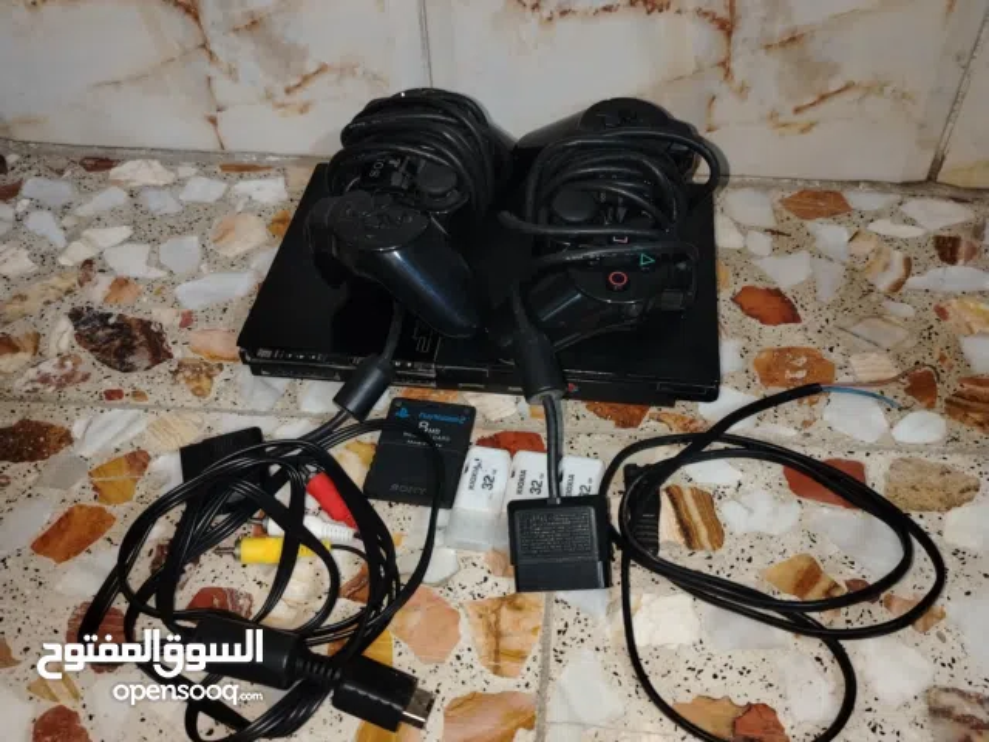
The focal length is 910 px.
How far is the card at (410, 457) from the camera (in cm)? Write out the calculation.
Opposite edges: (436, 401), (406, 504)
Actual size ≈ 5.0 cm
Size in pixels = sqrt((436 - 406)^2 + (504 - 401)^2) = 107 px
Depth = focal length * actual size / size in pixels = 910 * 5.0 / 107 = 42.5 cm
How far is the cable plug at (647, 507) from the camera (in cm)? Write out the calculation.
Opposite edges: (633, 464), (655, 555)
Actual size ≈ 4.1 cm
Size in pixels = sqrt((655 - 633)^2 + (555 - 464)^2) = 94 px
Depth = focal length * actual size / size in pixels = 910 * 4.1 / 94 = 39.7 cm
